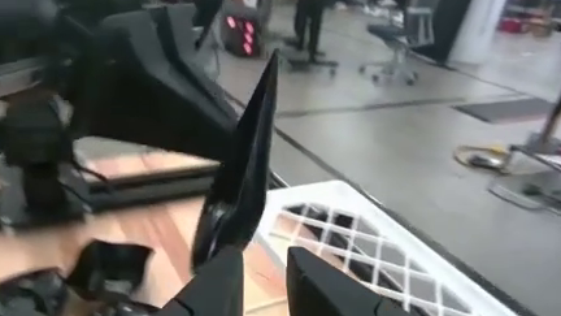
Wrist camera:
<question>Move the end effector until it points at the white lattice tray at (427, 278) — how far in each direction, sideways and vertical?
1. 161 millimetres to the right and 139 millimetres up
2. 161 millimetres to the left and 139 millimetres up
3. 161 millimetres to the left and 139 millimetres down
4. 161 millimetres to the right and 139 millimetres down</question>
<answer>4</answer>
<question>would 400 millimetres of forward travel leave the gripper short of the white lattice tray at (427, 278)
1. No
2. Yes</question>
<answer>1</answer>
